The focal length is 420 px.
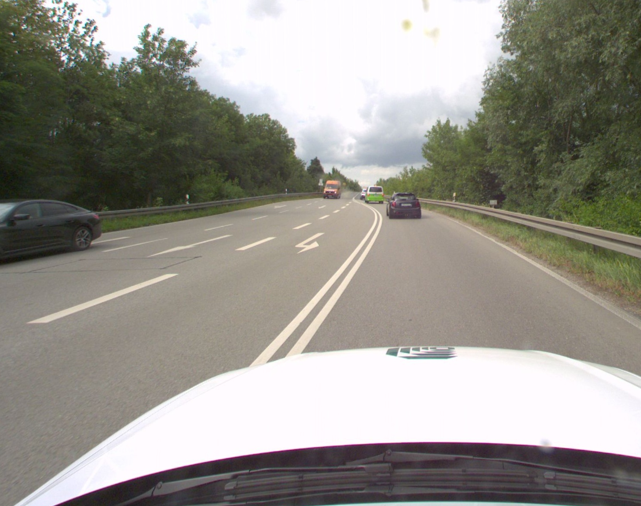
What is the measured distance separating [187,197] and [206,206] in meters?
1.56

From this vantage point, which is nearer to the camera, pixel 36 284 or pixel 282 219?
pixel 36 284

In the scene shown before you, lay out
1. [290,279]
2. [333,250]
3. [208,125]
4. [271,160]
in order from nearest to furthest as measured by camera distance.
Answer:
[290,279], [333,250], [208,125], [271,160]

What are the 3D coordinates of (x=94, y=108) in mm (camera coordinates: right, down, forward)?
(-15007, -9945, 31680)

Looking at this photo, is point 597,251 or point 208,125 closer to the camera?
point 597,251

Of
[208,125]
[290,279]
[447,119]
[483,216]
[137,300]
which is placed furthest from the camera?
[447,119]

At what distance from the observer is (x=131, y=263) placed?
35.0 ft

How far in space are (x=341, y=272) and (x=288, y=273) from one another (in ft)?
3.25

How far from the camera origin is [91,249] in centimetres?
1365

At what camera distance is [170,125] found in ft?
86.1

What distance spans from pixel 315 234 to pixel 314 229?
5.50ft

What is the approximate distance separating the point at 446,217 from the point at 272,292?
17.1m

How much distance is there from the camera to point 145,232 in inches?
740

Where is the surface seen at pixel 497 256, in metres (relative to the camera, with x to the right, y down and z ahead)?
(3.88, 0.12, 8.72)

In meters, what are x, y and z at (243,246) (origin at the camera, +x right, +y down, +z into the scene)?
(-2.00, -0.23, 12.53)

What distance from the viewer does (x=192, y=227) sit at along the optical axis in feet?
67.3

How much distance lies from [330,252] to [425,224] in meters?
8.27

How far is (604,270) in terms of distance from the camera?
5.94 m

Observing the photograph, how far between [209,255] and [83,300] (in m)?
4.15

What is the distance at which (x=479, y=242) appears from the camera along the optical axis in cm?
1103

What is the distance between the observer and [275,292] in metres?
6.77

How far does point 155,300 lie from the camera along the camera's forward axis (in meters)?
6.75

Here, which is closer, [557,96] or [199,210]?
[557,96]
